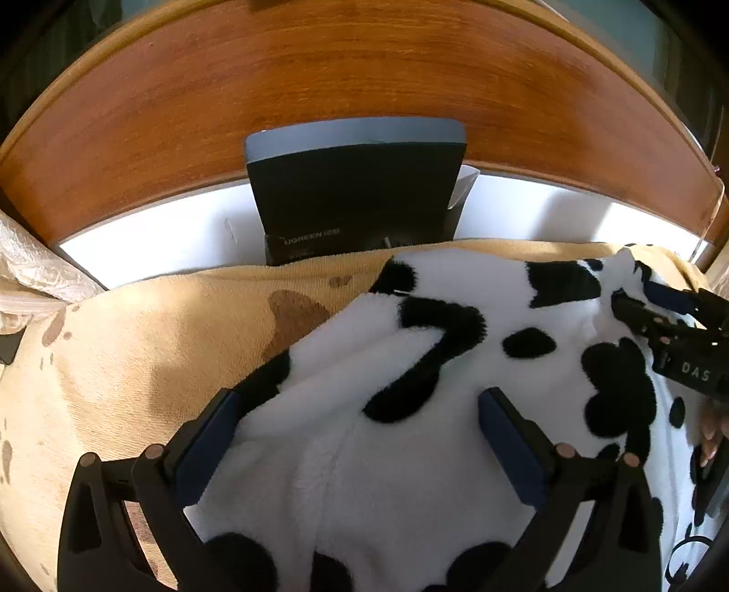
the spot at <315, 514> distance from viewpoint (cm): 7.9
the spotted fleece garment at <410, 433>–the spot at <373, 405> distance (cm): 1.8
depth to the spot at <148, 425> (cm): 12.7
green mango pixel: not in the image
